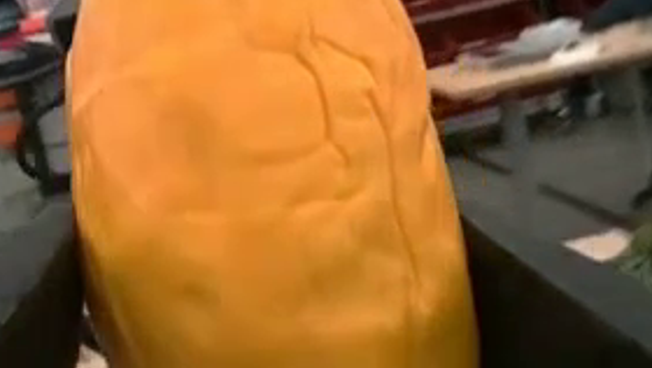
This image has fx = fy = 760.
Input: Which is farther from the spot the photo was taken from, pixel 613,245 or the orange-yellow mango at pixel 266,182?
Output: Pixel 613,245, by depth.
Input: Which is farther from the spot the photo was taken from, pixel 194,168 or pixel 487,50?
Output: Pixel 487,50, by depth.
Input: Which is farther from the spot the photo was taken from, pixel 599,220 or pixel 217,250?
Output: Pixel 599,220, by depth.
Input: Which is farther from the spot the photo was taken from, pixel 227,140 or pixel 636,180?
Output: Pixel 636,180, by depth.
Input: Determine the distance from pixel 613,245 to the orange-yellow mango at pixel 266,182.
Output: 88.9 centimetres
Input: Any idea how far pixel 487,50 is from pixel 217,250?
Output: ~310.2 centimetres
